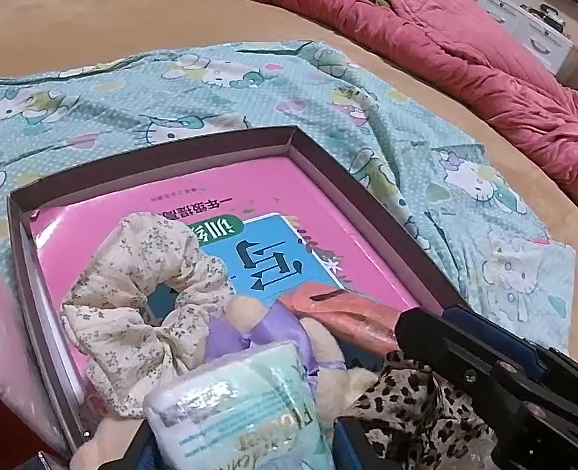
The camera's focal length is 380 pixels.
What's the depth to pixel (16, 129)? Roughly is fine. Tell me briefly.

I'd estimate 29 cm.

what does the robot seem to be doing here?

picking or placing items in a box

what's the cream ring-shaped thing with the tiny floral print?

a fabric scrunchie

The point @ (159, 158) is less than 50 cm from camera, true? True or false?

True.

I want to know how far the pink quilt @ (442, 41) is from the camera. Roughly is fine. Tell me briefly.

I'd estimate 64 cm.

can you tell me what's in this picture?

a dark-rimmed box sits on patterned blue fabric, holding a pink book, scrunchies, a soft toy and an orange packet, with a pale green plastic-wrapped pack in front and black gripper parts at the edge.

